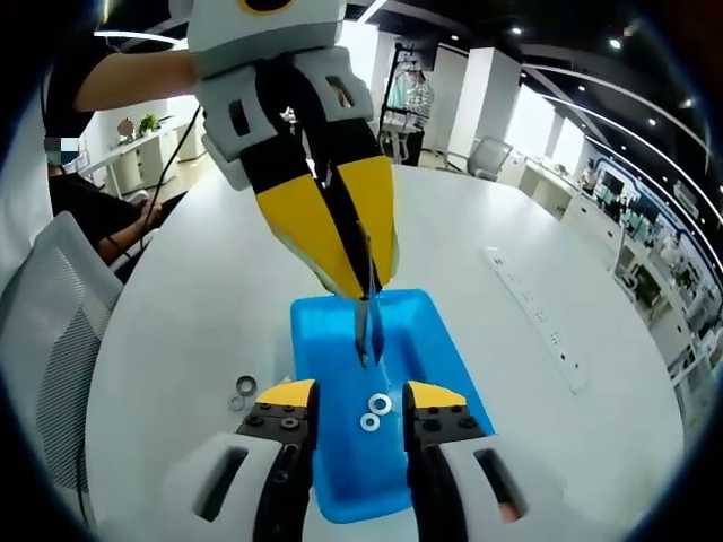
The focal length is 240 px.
<question>Which is further into the scene, the spot at pixel <362, 130> or the spot at pixel <275, 290>?</question>
<answer>spot at pixel <275, 290></answer>
<question>The spot at pixel <386, 303> to the spot at pixel <275, 290>, how far (cm)?</question>
<answer>13.0</answer>
<question>Is the spot at pixel <386, 303> more distant from the camera than 50 centimeters? Answer yes or no.</question>
<answer>No.</answer>
<question>Work out how far the spot at pixel <401, 385> is from the camera's viewpoint. [cm]</question>
<answer>19.5</answer>
<question>What's the distance to the spot at pixel <479, 398> from the camera position (cm)?</question>
<answer>13.9</answer>
<question>Distance between the spot at pixel <428, 239> and the spot at pixel <362, 130> please
[cm]</question>
<answer>31.8</answer>
<question>Check whether the distance from the camera to the spot at pixel <353, 180> exceeds 10 centimeters. Answer yes or no.</question>
<answer>No.</answer>
<question>Give the 3D distance separating the spot at pixel <479, 398> and the spot at pixel <353, 180>. [cm]</question>
<answer>16.0</answer>
